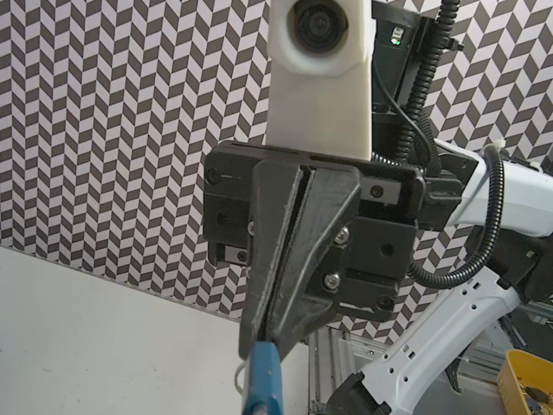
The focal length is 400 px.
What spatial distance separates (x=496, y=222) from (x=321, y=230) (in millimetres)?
220

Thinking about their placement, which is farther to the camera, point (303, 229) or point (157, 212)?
point (157, 212)

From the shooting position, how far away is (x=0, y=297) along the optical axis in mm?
618

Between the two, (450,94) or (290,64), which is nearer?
(290,64)

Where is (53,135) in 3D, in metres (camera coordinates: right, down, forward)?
(-0.408, -0.121, 0.723)

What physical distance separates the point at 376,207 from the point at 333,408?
15.27 inches

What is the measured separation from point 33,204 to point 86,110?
22.5 cm

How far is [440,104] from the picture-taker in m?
0.681

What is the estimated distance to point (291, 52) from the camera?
15.2cm

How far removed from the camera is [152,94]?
693 mm

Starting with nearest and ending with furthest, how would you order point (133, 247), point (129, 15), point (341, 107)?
point (341, 107), point (129, 15), point (133, 247)

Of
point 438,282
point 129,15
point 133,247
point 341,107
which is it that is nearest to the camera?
point 341,107

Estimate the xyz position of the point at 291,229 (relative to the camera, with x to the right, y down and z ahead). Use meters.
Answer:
(0.006, 0.008, 0.154)

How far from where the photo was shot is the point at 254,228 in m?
0.152

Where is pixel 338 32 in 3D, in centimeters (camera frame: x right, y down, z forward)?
(2.1, -5.6, 14.5)

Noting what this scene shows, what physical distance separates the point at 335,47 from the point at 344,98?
29 millimetres

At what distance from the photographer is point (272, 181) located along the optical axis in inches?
6.67

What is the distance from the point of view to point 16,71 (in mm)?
684

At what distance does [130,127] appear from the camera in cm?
71.4

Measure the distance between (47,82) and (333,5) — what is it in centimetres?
70.3

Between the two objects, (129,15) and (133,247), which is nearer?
(129,15)

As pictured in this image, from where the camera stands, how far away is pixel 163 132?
715 millimetres

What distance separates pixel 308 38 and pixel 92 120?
0.662m
